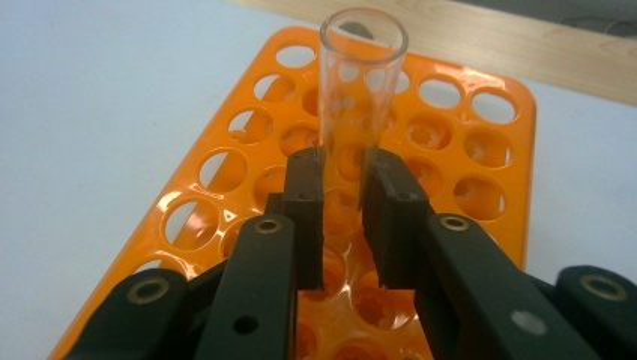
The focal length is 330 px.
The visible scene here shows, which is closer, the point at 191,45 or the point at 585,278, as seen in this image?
the point at 585,278

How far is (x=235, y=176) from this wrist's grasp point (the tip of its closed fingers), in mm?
43

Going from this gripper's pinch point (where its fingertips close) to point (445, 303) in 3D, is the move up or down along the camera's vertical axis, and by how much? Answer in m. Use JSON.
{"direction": "down", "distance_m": 0.020}

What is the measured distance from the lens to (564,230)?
162 mm

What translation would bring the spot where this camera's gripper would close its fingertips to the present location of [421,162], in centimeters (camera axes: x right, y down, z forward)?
(3.0, -1.3, 1.2)

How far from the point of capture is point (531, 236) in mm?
161

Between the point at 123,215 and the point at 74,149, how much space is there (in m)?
0.059

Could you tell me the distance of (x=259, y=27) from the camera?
240 mm

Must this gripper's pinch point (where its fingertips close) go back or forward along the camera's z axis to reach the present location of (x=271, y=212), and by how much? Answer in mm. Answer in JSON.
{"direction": "back", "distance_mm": 21}

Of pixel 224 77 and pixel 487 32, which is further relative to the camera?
pixel 487 32

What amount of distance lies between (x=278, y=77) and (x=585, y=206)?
17.0cm

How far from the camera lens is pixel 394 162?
0.308 ft

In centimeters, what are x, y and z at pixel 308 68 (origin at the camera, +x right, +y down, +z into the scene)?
(-0.4, -5.2, 15.1)

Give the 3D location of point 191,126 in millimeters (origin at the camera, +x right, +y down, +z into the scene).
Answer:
(-76, -32, 195)

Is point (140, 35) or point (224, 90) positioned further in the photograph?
point (140, 35)

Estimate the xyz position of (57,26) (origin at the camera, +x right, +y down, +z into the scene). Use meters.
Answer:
(-0.195, -0.115, 0.243)

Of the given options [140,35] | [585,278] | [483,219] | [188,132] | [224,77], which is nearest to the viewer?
[585,278]

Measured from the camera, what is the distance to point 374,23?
7.0 centimetres

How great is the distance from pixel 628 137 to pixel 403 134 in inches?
6.28

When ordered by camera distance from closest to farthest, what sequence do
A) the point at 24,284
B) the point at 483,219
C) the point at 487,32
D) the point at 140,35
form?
1. the point at 483,219
2. the point at 24,284
3. the point at 140,35
4. the point at 487,32

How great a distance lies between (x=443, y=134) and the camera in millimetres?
132

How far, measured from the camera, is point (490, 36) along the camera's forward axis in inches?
10.28

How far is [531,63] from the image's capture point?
24.6 centimetres

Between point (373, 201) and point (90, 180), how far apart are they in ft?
0.545

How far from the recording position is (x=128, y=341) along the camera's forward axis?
0.048 metres

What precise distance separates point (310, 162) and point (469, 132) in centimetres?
7.4
